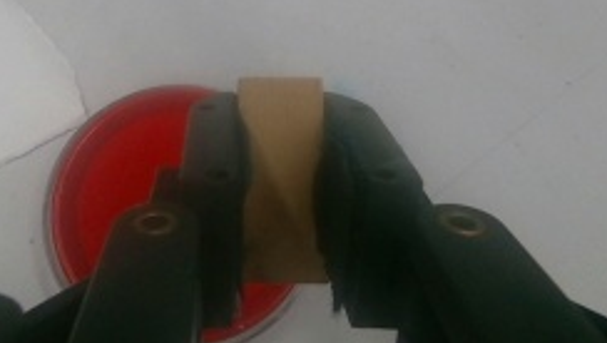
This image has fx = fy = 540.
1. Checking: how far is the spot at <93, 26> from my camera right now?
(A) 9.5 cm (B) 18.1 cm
B
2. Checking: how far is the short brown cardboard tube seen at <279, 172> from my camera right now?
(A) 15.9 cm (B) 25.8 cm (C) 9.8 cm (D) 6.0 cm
C
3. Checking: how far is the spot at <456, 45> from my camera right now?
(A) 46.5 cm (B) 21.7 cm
B
